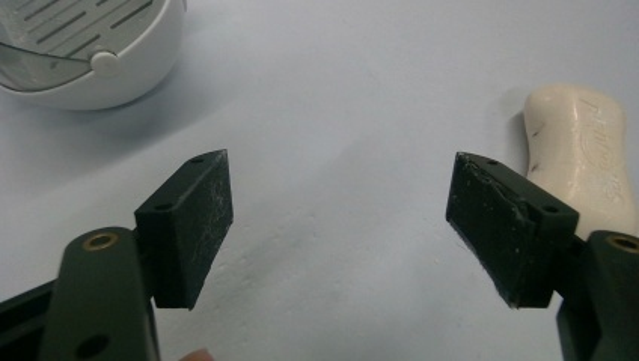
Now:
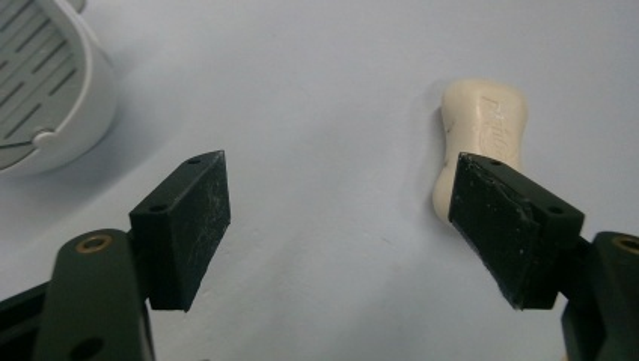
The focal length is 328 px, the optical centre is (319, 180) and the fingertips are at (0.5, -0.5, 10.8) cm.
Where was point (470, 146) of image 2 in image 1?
[568, 149]
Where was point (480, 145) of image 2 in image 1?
[581, 147]
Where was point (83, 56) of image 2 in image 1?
out of view
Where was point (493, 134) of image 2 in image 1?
[595, 138]
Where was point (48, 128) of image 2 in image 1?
[109, 50]
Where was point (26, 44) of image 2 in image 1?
out of view
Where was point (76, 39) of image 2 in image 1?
out of view
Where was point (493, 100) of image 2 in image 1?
[592, 104]
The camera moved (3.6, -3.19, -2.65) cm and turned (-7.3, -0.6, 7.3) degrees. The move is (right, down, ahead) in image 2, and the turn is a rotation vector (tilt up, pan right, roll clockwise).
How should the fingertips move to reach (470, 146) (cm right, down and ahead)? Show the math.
In image 1: (568, 149)
Lens distortion: small
Without the rotation = (568, 149) rotated by (7.3, 0.6, -7.3) degrees = (571, 73)
Shift in x = 571 − 470 = 101 px
Pixels from centre = 571 − 319 = 252 px
Depth = (focal length × move right − pixels from centre × move ahead) / shift = (328 × 3.6 − 252 × (-2.65)) / 101 = (1180.8 − (-667.8)) / 101 = 1848.6 / 101 = 18.3 cm
Right of the camera = (x − centre x) × depth / focal length = (470 − 319) × 18.3 / 328 = 8.4 cm
Down from the camera = (y − centre y) × depth / focal length = (146 − 180) × 18.3 / 328 = -1.9 cm
Offset = (right, down, depth) − fingertips = (8.4, -1.9, 18.3) − (0.5, -0.5, 10.8) = (7.9, -1.4, 7.5) cm
Between the fingers? no
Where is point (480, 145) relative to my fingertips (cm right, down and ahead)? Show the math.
In image 1: (581, 147)
Lens distortion: small
Without the rotation = (581, 147) rotated by (7.3, 0.6, -7.3) degrees = (585, 69)
Shift in x = 585 − 480 = 105 px
Pixels from centre = 585 − 319 = 266 px
Depth = (focal length × move right − pixels from centre × move ahead) / shift = (328 × 3.6 − 266 × (-2.65)) / 105 = (1180.8 − (-704.9)) / 105 = 1885.7 / 105 = 18.0 cm
Right of the camera = (x − centre x) × depth / focal length = (480 − 319) × 18.0 / 328 = 8.8 cm
Down from the camera = (y − centre y) × depth / focal length = (145 − 180) × 18.0 / 328 = -1.9 cm
Offset = (right, down, depth) − fingertips = (8.8, -1.9, 18.0) − (0.5, -0.5, 10.8) = (8.3, -1.4, 7.2) cm
Between the fingers? no
